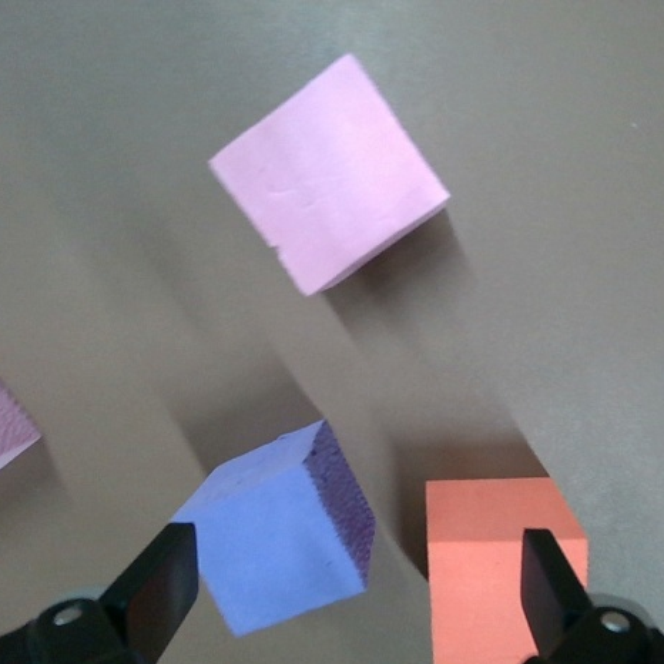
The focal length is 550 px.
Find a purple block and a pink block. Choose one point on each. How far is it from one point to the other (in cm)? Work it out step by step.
Purple block: pixel (277, 549), depth ≈ 22.2 cm
Pink block: pixel (327, 170), depth ≈ 19.4 cm
Offset across the image ≈ 14.6 cm
Depth offset = 22.2 − 19.4 = 2.8 cm
Straight-line distance = √(offset across the image² + depth offset²) = √(14.6² + 2.8²) = 14.9 cm
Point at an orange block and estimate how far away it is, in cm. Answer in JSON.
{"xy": [483, 563], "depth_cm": 21.8}
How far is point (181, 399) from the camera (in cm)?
27.5
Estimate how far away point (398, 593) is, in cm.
28.8
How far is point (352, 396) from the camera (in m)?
0.270
